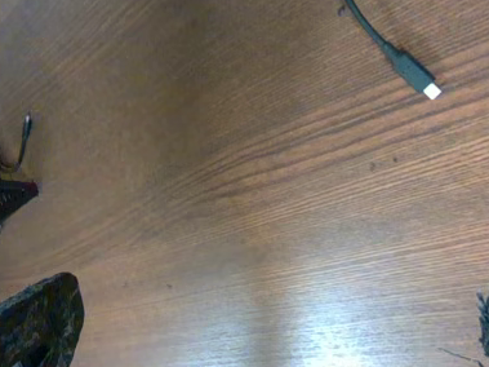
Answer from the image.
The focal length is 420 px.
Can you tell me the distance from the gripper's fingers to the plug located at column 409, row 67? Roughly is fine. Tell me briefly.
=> 17 centimetres from the fingertips.
